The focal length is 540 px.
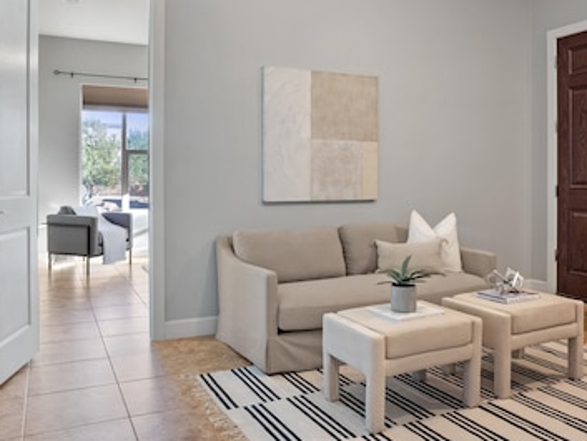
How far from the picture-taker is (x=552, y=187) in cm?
498

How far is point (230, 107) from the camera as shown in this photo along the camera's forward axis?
3796 millimetres

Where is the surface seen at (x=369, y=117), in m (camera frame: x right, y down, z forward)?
(0.62, -0.84, 4.33)

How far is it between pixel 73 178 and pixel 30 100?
15.3ft

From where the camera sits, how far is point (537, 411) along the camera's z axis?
8.56ft

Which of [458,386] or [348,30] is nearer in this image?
[458,386]

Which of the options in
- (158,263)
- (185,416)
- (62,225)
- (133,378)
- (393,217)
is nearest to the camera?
(185,416)

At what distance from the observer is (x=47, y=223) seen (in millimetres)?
6119

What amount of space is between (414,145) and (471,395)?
245cm

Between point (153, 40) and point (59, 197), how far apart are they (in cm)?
464

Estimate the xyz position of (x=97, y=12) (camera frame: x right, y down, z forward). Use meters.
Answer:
(-2.25, -2.39, 5.96)

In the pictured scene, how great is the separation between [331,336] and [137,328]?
1880 millimetres

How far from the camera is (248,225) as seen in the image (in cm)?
394

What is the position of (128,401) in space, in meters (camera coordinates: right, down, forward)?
(-0.81, 0.87, 2.73)

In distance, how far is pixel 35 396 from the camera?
2781 millimetres

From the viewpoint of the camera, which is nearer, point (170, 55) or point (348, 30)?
point (170, 55)

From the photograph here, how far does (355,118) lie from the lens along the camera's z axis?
4.26 meters

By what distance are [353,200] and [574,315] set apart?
1.84 m

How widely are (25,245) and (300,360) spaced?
170 centimetres

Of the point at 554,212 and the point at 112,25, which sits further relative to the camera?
the point at 112,25

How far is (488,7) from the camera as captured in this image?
4.87 m

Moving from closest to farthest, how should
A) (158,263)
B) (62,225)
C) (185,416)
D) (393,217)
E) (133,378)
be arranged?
1. (185,416)
2. (133,378)
3. (158,263)
4. (393,217)
5. (62,225)

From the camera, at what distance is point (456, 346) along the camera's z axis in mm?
2594
